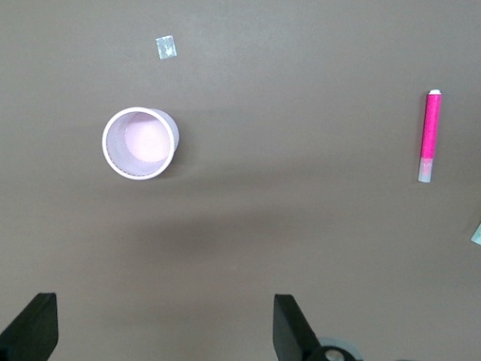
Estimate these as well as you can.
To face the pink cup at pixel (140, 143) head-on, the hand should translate 6 cm to the left and 6 cm up.
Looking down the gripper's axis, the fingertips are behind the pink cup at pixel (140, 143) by 39 cm.
